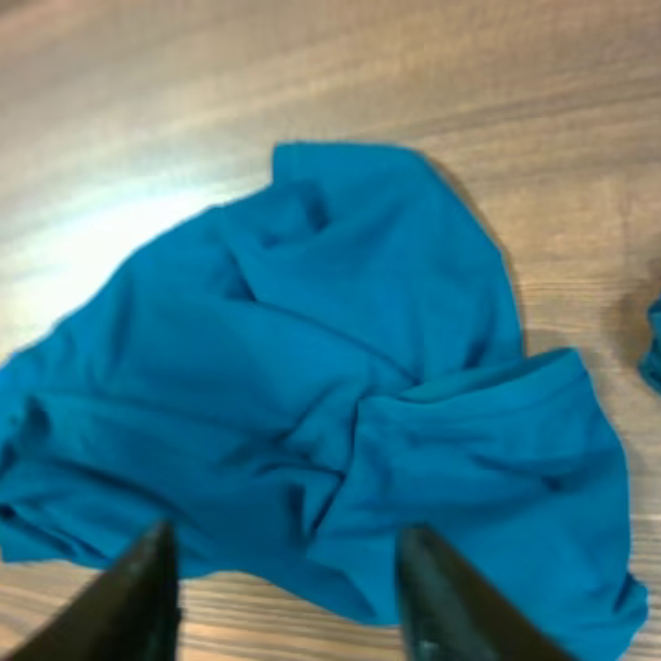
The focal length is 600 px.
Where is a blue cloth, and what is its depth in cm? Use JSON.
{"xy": [289, 397], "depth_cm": 46.0}
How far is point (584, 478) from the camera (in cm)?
36.7
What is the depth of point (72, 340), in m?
0.556
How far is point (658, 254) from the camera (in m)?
0.376
